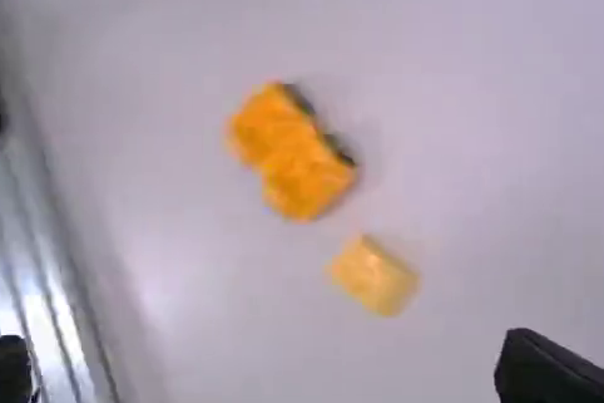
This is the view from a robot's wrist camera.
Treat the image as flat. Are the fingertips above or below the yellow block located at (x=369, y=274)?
below
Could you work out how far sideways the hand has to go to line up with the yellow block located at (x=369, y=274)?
right by 0.068m
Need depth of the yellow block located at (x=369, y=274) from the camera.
approximately 0.326m
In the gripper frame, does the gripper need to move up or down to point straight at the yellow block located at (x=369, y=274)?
down
